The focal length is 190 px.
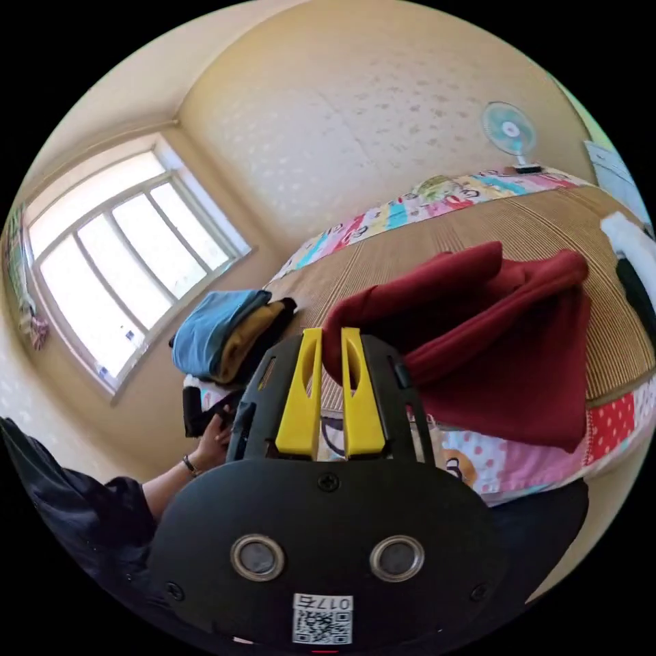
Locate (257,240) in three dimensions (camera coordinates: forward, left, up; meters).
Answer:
(2.116, 0.895, 1.188)

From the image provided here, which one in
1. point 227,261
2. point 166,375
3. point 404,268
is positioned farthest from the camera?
point 227,261

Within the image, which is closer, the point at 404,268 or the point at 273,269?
the point at 404,268

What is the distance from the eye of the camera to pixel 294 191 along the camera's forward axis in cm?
165.2

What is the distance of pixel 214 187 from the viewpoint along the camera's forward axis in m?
1.646

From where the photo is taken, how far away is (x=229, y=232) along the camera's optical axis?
76.07 inches

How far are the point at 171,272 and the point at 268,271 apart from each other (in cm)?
113.5

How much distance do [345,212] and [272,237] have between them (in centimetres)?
100.4

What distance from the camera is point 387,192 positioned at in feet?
4.540

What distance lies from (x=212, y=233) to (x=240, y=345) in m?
2.205

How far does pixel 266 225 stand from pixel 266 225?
1.6cm

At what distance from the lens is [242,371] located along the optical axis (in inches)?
22.35

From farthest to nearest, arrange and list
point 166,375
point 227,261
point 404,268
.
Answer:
point 227,261 > point 166,375 > point 404,268

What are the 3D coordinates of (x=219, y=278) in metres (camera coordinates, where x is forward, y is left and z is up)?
(1.785, 1.168, 0.609)

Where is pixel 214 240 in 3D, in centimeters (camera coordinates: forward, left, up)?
(193.0, 139.6, 115.9)

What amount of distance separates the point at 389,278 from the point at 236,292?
57.1 cm

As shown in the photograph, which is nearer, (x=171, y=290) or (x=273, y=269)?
(x=171, y=290)

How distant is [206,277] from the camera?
1815mm

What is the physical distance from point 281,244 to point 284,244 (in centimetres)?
5.8

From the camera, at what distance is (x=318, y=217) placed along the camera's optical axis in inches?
70.91

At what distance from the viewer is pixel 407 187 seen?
1285mm

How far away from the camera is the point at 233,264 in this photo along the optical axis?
1.945 m

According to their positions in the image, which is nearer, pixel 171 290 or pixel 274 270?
pixel 171 290
